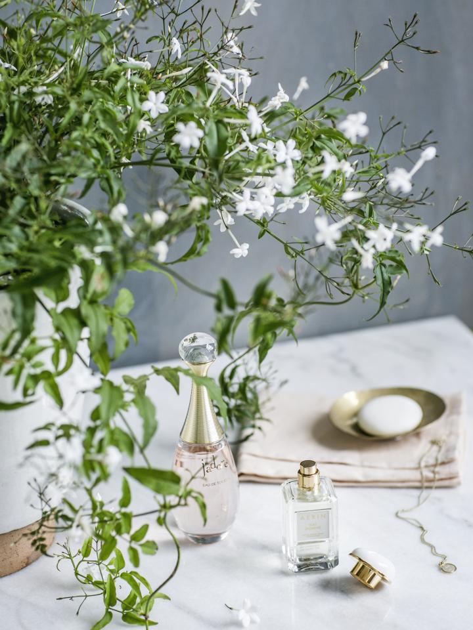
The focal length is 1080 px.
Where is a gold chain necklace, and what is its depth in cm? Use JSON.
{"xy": [424, 498], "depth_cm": 81.4}
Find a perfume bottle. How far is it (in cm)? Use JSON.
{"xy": [204, 453], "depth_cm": 75.4}
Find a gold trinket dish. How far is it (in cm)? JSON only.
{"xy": [361, 398], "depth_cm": 92.8}
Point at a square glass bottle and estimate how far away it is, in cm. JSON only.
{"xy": [310, 521], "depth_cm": 73.6}
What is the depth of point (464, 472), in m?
0.842
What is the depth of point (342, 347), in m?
1.086
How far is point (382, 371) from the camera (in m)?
1.024
